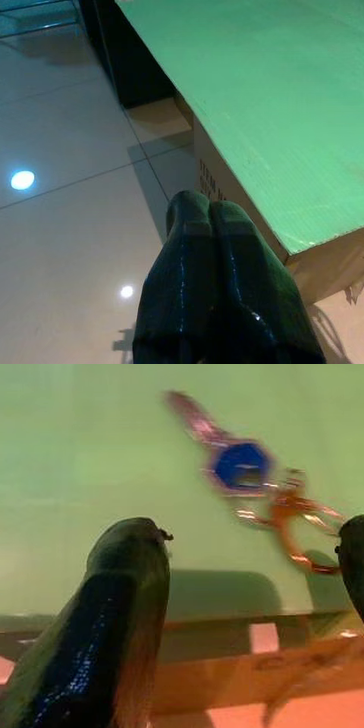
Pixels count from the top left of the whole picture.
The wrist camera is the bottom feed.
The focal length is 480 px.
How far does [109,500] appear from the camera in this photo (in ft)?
0.50

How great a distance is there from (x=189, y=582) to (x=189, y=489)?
34mm

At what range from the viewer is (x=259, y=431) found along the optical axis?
0.17 m

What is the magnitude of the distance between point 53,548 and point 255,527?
0.06 meters

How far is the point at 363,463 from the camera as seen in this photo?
17.0 cm

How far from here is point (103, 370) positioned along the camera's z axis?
0.597 ft

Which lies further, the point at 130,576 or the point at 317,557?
the point at 317,557

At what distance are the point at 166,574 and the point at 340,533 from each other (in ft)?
0.13

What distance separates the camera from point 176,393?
0.584 feet

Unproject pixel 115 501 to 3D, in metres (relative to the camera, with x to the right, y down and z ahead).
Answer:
(-0.020, -0.014, 0.151)

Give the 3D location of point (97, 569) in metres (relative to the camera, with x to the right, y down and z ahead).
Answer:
(-0.014, 0.004, 0.083)

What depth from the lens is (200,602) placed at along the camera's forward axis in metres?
0.13

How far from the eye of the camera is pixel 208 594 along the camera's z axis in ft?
0.44

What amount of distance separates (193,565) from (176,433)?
53 mm

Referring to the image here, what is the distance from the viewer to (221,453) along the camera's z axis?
0.16 meters

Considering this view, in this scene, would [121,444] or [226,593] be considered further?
[121,444]

